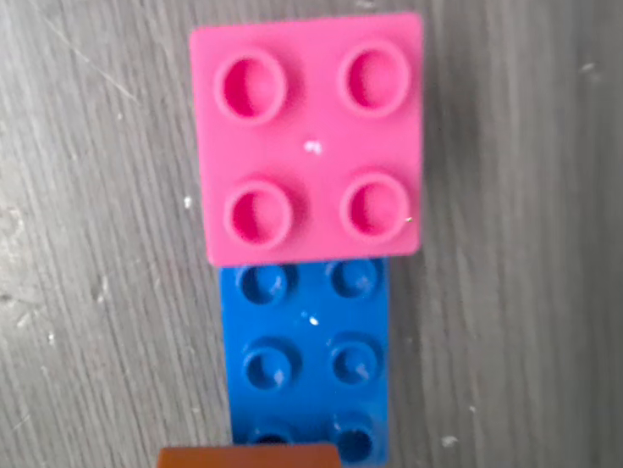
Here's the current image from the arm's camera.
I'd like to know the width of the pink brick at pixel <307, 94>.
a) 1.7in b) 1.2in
b
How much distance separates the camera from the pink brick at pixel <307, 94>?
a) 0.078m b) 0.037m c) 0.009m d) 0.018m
a
